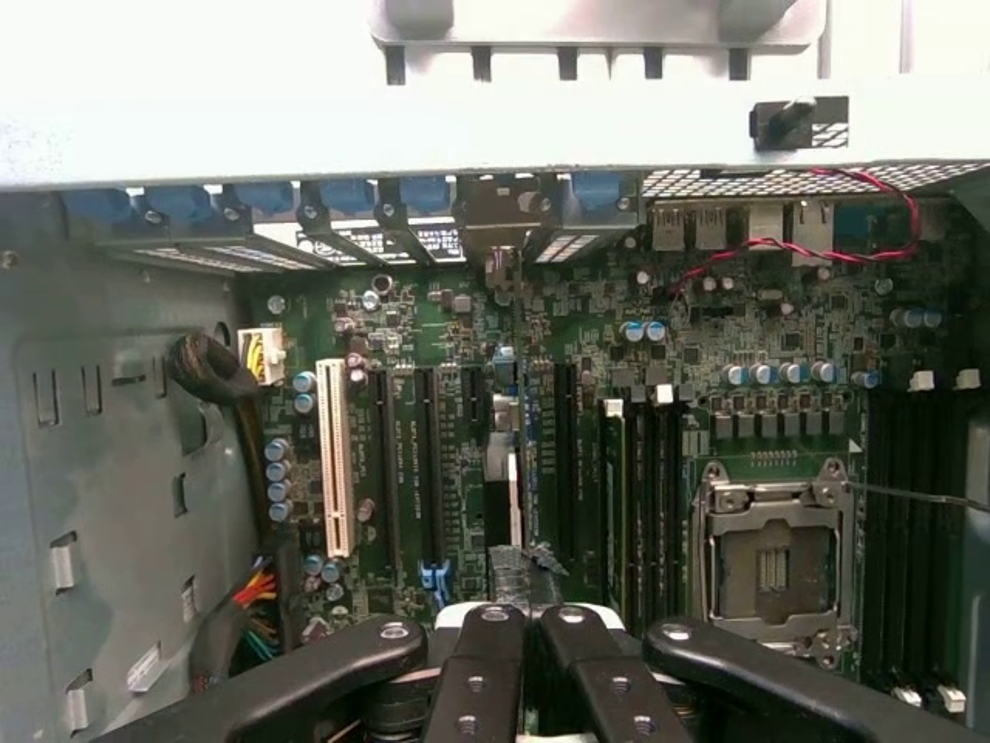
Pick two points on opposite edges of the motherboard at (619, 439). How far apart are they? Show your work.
True span ≈ 27.5 cm
Opposite edges: (265, 434), (870, 443)
Span in pixels = sqrt((870 - 265)^2 + (443 - 434)^2) = 605 px
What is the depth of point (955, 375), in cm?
26.3
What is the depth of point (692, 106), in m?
0.117
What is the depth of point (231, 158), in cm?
11.6
